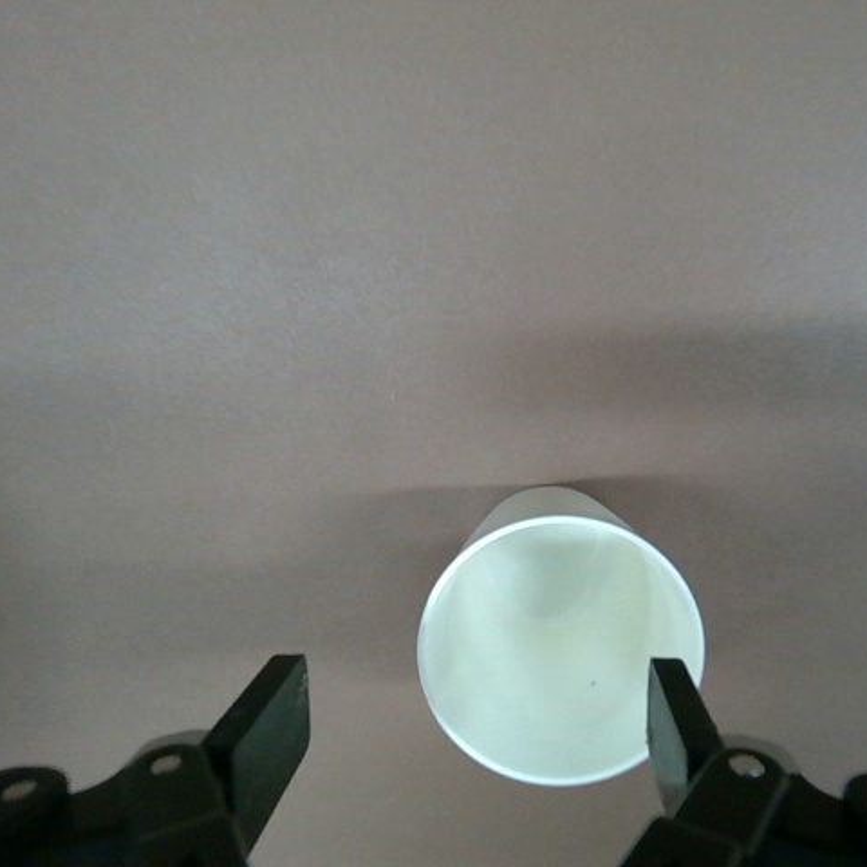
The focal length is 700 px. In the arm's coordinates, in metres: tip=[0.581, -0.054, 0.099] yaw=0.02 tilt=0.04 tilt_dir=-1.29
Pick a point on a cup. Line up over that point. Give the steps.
Cup: pixel (557, 604)
Spot straight below the gripper: (491, 569)
Offset right in the image ≈ 0.025 m
Offset up in the image ≈ -0.014 m
Image right, in the arm's axes = (cos(yaw), sin(yaw)) = (cos(0.02), sin(0.02)) = (1.000, 0.020)
Image up, in the arm's axes = (-sin(yaw), cos(yaw)) = (-0.020, 1.000)
Move = offset right * image right + offset up * image up = 0.025 * (1.000, 0.020) + (-0.014) * (-0.020, 1.000) = (0.025, -0.013) m
Target = tip + move = (0.581, -0.054) + (0.025, -0.013) = (0.606, -0.067) m
Distance to move = sqrt(0.025^2 + (-0.013)^2) = 0.028 m
Lined up before the move (within 0.02 m)? 0.028 >= 0.02, so no
